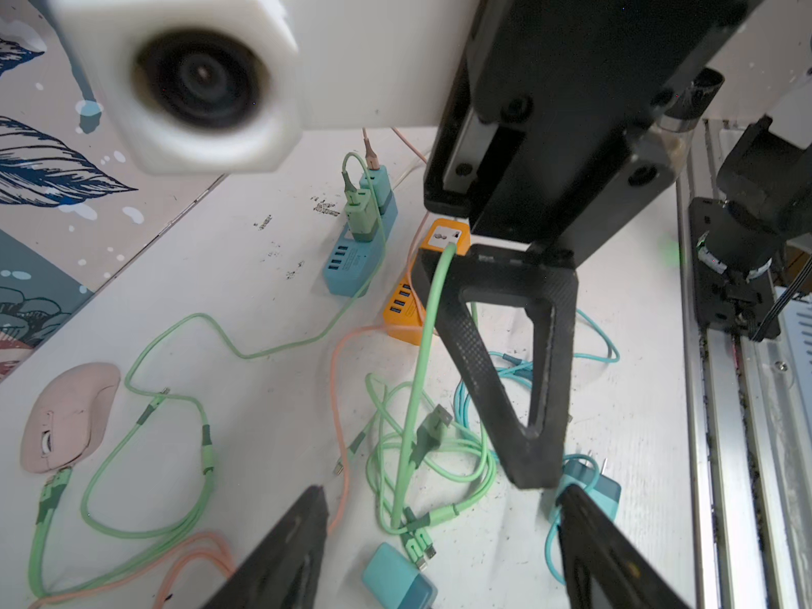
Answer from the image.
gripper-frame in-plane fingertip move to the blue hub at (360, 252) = 9.8 centimetres to the left, 5.3 centimetres down.
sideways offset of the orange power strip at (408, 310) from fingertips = 3.4 centimetres to the left.
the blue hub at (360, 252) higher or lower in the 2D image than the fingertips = Higher.
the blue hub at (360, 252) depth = 42.6 centimetres.
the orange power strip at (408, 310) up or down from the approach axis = Down.
